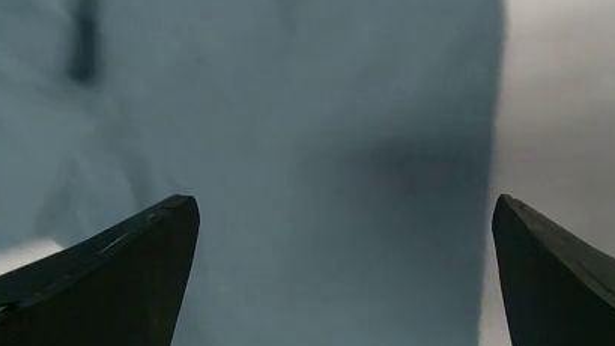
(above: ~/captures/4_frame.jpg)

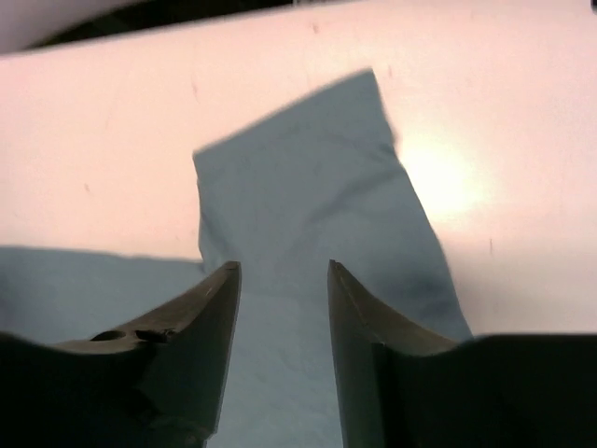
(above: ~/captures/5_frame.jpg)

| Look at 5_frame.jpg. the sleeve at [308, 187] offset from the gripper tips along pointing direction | 0.16 m |
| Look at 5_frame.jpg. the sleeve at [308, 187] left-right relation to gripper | right |
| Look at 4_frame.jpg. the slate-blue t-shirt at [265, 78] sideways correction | left 0.03 m |
